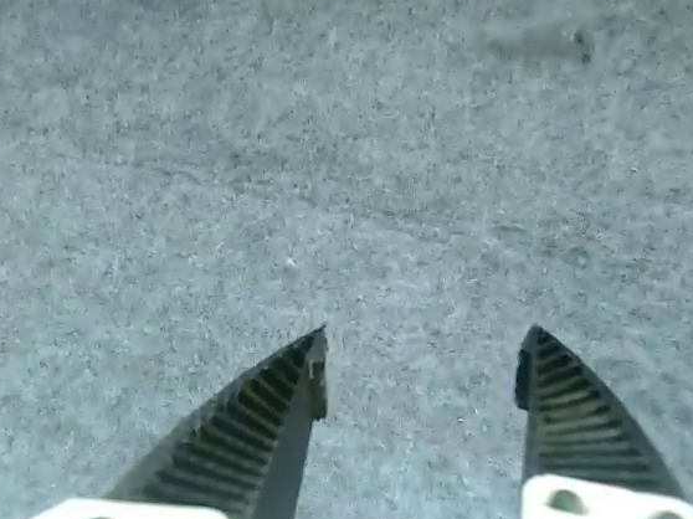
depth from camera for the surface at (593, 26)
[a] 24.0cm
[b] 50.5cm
[a] 24.0cm
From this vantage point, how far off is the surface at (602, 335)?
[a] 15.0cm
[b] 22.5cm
[b] 22.5cm
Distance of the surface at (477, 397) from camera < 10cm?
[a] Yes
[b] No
[b] No
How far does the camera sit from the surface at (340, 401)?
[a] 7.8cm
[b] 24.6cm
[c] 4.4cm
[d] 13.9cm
[b] 24.6cm
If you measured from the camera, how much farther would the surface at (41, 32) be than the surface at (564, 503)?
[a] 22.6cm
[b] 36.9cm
[a] 22.6cm
